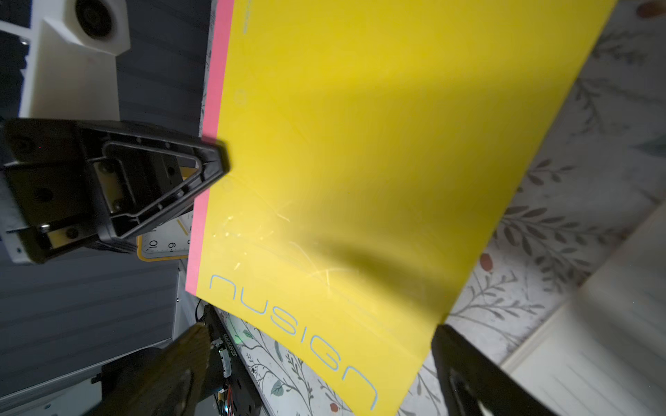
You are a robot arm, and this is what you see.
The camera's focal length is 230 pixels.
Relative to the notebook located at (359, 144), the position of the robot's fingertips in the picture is lower.
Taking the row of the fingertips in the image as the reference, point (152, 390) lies below it.
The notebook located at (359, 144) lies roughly 7.6 centimeters from the fingertips.
